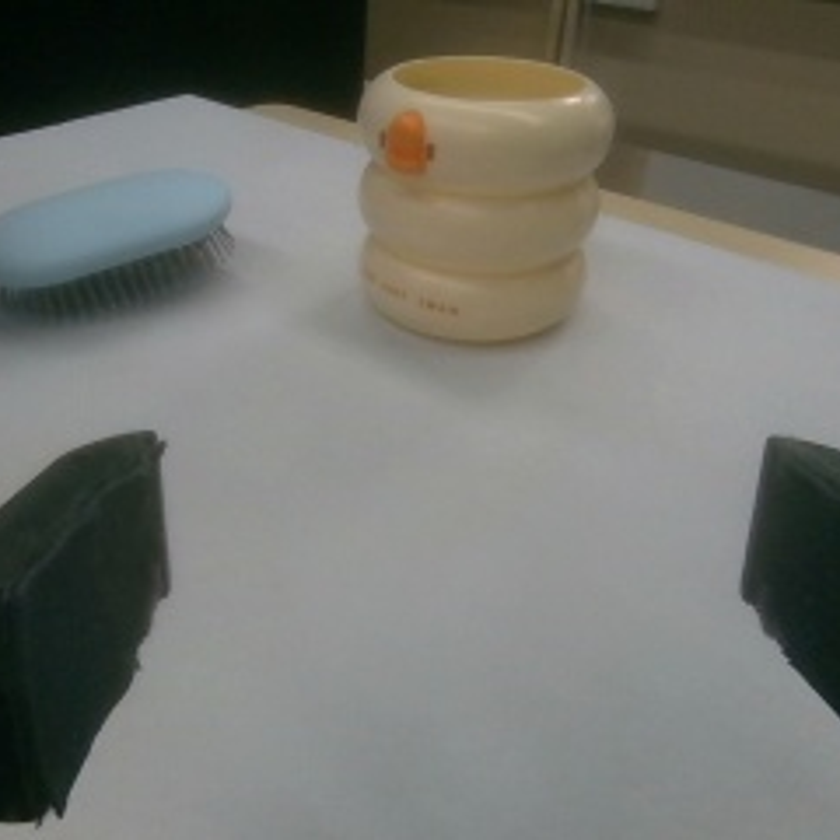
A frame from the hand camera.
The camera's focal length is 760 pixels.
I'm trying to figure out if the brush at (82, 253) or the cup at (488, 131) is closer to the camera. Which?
cup
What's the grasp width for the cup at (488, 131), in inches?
3.8
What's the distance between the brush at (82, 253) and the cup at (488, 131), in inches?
6.9
